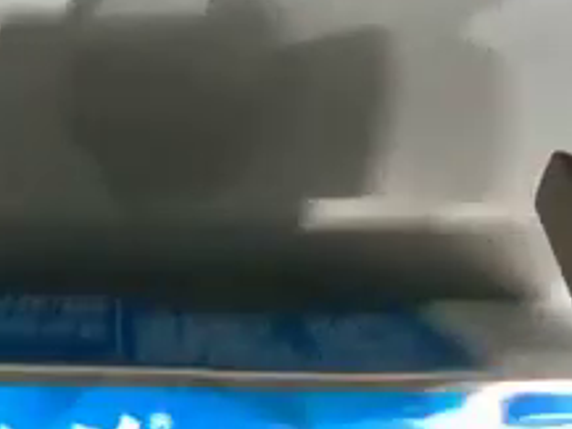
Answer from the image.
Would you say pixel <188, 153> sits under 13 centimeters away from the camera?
no
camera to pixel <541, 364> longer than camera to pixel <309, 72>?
no
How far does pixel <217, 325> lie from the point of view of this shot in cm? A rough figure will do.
16
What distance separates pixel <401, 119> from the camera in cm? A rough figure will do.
19
